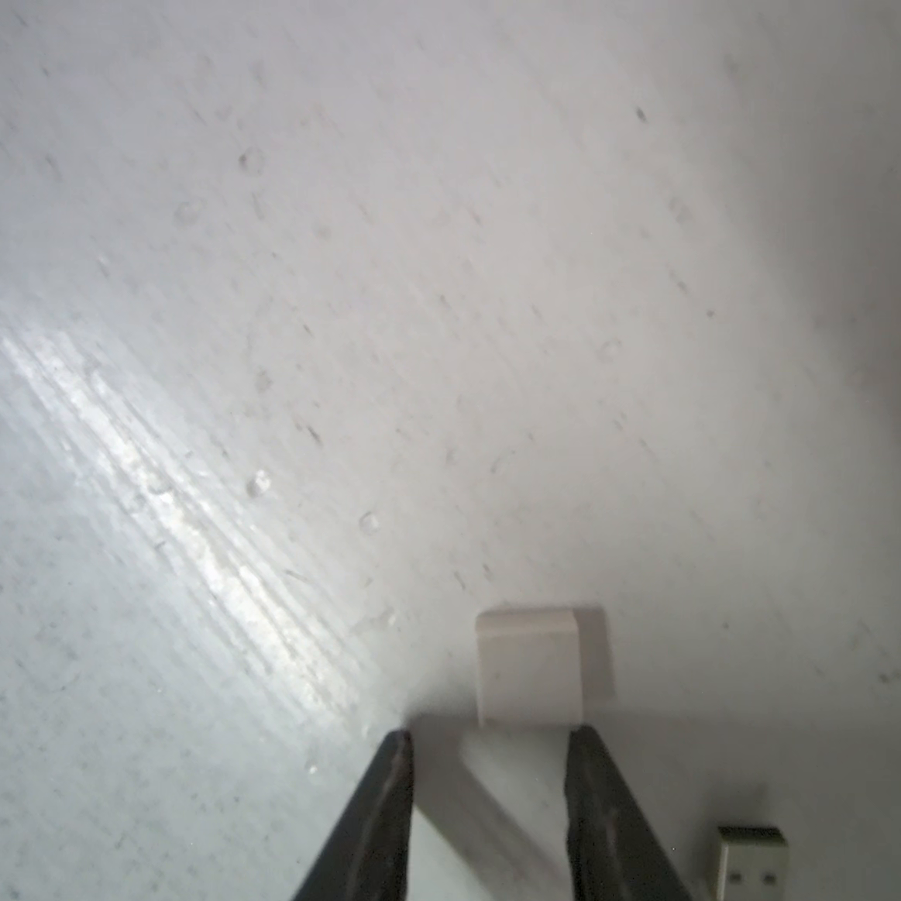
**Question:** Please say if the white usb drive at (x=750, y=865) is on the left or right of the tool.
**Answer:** Right.

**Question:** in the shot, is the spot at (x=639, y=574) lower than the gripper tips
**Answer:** No.

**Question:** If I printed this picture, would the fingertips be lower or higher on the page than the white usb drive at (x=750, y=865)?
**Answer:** Higher.

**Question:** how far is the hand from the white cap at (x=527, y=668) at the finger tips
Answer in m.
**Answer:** 0.019 meters.

